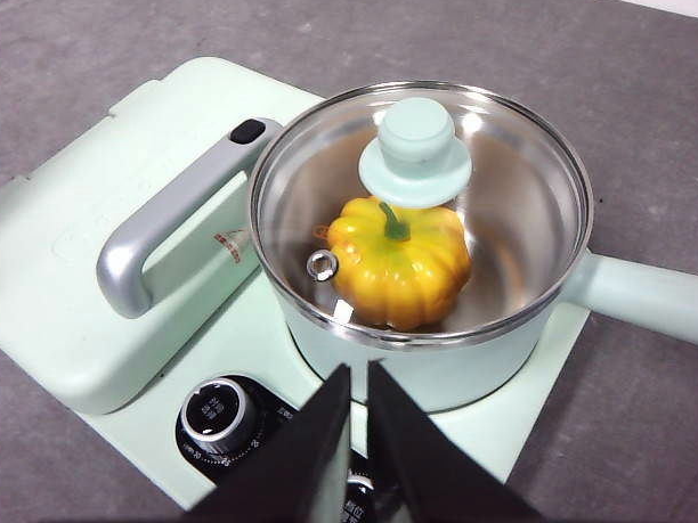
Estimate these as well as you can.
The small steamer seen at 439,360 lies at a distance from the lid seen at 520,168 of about 10.9 cm.
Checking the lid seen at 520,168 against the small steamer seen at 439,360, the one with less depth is the small steamer.
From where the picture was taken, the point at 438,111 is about 20.3 cm away.
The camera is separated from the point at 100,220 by 32.3 cm.
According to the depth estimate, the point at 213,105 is 38.2 cm from the camera.
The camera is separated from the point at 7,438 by 34.0 cm.
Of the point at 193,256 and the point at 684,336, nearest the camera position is the point at 684,336.
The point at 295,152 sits 27.0 cm from the camera.
